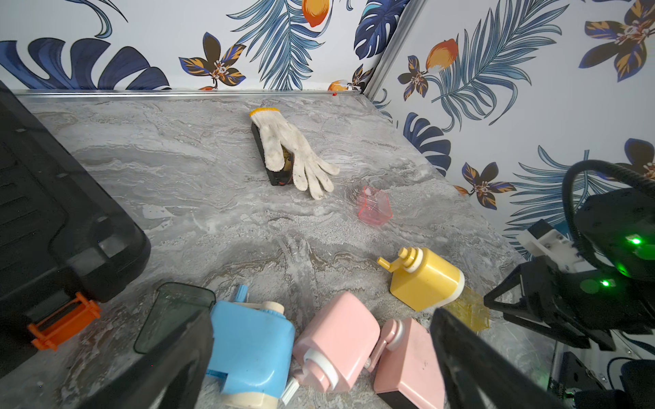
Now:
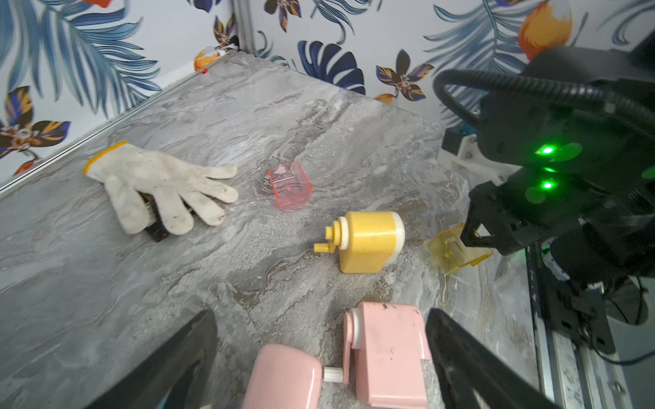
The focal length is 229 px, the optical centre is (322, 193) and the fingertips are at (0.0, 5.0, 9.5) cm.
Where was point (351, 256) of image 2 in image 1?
[411, 281]
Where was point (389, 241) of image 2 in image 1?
[449, 287]
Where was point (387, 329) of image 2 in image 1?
[426, 347]
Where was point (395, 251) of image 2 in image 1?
[447, 299]
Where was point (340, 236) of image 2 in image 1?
[413, 259]
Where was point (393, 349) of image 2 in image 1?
[426, 363]
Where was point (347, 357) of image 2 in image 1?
[380, 351]
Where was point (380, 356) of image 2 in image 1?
[416, 361]
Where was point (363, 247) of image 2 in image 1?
[428, 278]
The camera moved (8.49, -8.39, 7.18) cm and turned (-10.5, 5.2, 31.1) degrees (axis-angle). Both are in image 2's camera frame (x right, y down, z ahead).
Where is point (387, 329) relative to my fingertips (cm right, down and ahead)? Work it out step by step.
Same point in image 1: (426, 347)
Lens distortion: small
Without the rotation = (426, 347) rotated by (10.5, -5.2, -31.1) degrees = (442, 229)
Parallax in y = 229 − 329 = -100 px
Pixels from centre = 229 − 193 = 36 px
Depth = (focal length × move down − pixels from centre × move ahead) / parallax = (229 × (-8.39) − 36 × 7.18) / (-100) = (-1921.31 − 258.48) / (-100) = -2179.79 / (-100) = 21.8 cm
Right of the camera ≈ 6.2 cm
Down from the camera ≈ 12.1 cm
Offset = (right, down, depth) − fingertips = (6.2, 12.1, 21.8) − (0.0, 5.0, 9.5) = (6.2, 7.1, 12.3) cm
Between the fingers? no
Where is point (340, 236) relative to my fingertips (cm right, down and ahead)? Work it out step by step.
Same point in image 1: (413, 259)
Lens distortion: small
Without the rotation = (413, 259) rotated by (10.5, -5.2, -31.1) degrees = (398, 168)
Parallax in y = 168 − 236 = -68 px
Pixels from centre = 168 − 193 = -25 px
Depth = (focal length × move down − pixels from centre × move ahead) / parallax = (229 × (-8.39) − (-25) × 7.18) / (-68) = (-1921.31 − (-179.5)) / (-68) = -1741.81 / (-68) = 25.6 cm
Right of the camera ≈ 2.0 cm
Down from the camera ≈ 4.4 cm
Offset = (right, down, depth) − fingertips = (2.0, 4.4, 25.6) − (0.0, 5.0, 9.5) = (2.0, -0.6, 16.1) cm
Between the fingers? no
